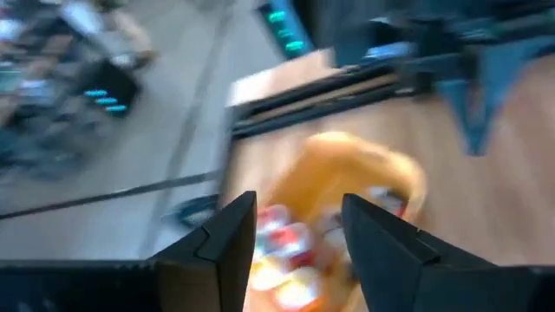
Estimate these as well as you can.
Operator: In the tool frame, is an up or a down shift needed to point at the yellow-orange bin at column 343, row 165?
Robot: In gripper coordinates, the vertical direction toward the yellow-orange bin at column 343, row 165 is down.
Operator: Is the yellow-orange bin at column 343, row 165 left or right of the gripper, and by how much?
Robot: The side-to-side move that centers the gripper on the yellow-orange bin at column 343, row 165 is 73 mm to the right.
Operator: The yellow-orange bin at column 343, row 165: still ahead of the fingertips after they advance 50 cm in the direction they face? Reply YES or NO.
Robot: NO
